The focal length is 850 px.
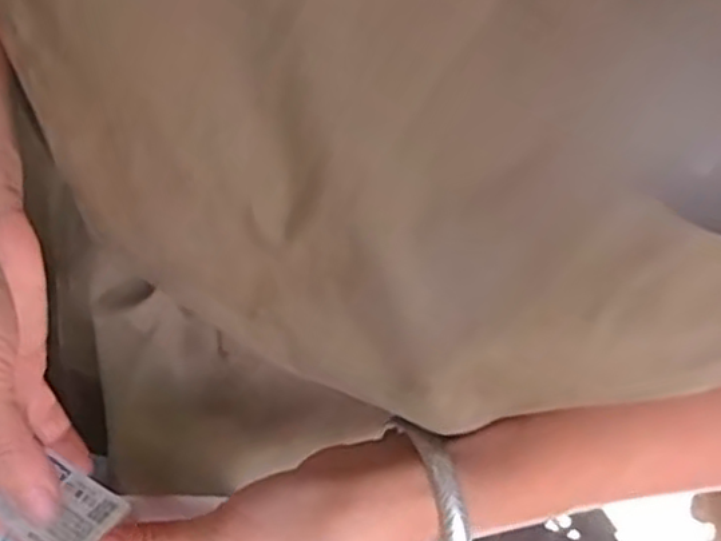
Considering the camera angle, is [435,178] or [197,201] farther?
[197,201]

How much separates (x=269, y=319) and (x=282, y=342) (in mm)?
11

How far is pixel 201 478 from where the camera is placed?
431mm

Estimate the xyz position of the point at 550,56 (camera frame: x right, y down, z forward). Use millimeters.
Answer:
(37, -43, 202)

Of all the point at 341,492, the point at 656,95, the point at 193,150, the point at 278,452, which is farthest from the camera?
the point at 278,452

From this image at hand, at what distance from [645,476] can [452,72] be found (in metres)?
0.17

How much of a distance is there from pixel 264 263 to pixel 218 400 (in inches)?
5.06

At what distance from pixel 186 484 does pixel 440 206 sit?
275mm

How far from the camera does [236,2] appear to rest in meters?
0.22

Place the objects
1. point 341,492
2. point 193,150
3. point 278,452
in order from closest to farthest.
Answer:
1. point 193,150
2. point 341,492
3. point 278,452

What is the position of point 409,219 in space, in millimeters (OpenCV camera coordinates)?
(11, -12, 230)

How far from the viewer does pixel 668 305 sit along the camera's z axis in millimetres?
221

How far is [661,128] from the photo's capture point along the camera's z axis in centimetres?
19.8

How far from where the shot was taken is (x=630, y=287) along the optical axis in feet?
0.72

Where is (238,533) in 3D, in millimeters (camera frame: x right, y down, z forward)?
(-41, 91, 284)

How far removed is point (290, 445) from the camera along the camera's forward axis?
1.262ft

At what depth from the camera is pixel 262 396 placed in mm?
364

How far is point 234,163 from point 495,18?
0.08 meters

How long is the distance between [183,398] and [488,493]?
14.5 centimetres

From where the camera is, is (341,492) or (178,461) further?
(178,461)

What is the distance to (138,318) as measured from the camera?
356mm

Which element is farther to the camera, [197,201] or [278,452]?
[278,452]

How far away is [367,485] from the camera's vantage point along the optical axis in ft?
0.95
